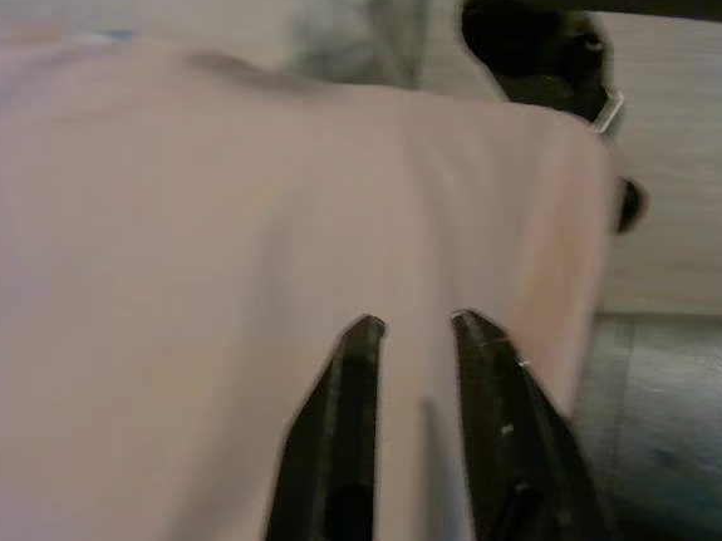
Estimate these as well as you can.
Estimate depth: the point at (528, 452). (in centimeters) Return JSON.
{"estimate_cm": 7.2}

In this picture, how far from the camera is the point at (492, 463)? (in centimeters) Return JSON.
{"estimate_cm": 7.5}

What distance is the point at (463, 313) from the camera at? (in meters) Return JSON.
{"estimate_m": 0.105}

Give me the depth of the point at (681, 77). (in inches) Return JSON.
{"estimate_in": 32.0}

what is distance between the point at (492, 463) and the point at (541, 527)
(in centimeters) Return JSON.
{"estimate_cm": 1.1}

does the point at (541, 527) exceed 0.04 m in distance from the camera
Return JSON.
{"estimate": true}

